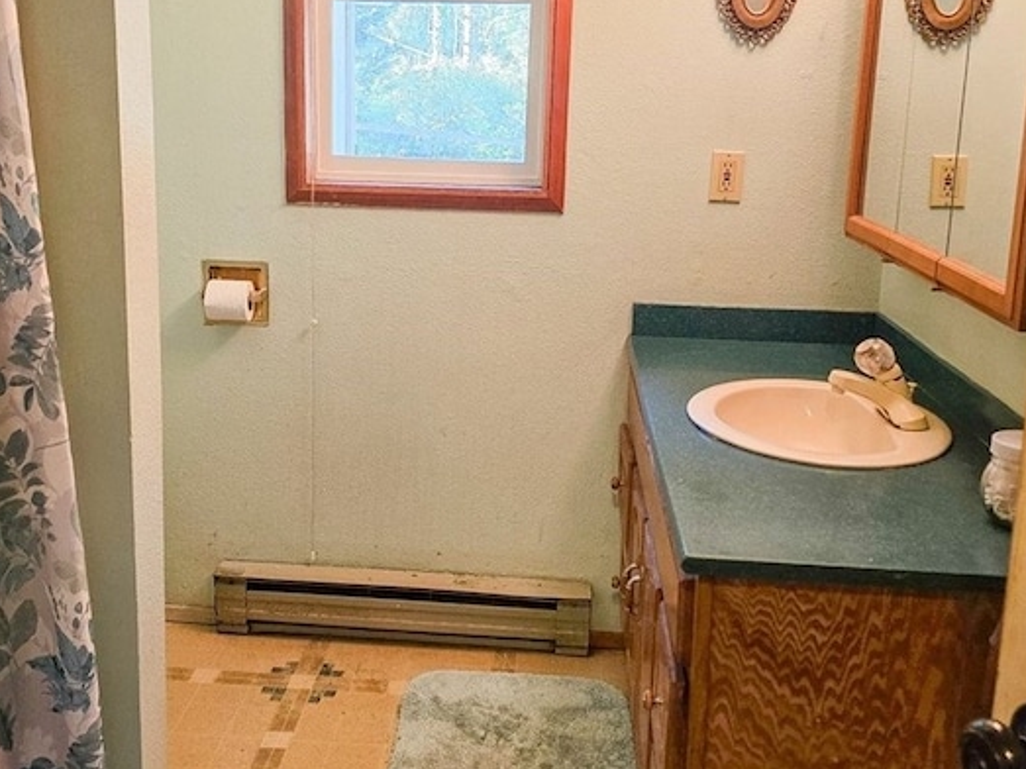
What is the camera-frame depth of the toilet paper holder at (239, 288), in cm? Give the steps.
Edge pixels: (201, 292), (269, 292)
True size parallel to the image plane: about 17.2 cm
Size in pixels = 269 - 201 = 68 px
Focal length: about 1000 px
Depth = focal length * true size / size in pixels = 1000 * 17.2 / 68 = 252.9 cm
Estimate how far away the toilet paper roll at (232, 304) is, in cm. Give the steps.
Edge pixels: (202, 301), (255, 301)
True size parallel to the image plane: about 12.9 cm
Size in pixels = 255 - 202 = 53 px
Depth = focal length * true size / size in pixels = 1000 * 12.9 / 53 = 243.4 cm
